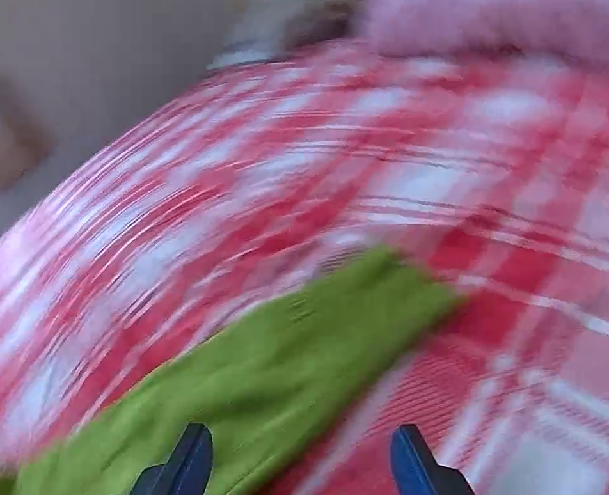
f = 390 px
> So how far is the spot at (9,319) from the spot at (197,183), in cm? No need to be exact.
Straight line: 32 cm.
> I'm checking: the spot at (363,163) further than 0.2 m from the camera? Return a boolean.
true
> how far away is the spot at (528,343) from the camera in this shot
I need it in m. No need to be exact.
It's roughly 0.14 m from the lens.
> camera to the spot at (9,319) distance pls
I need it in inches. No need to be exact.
It's about 17 in away.
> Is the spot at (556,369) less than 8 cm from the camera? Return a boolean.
false
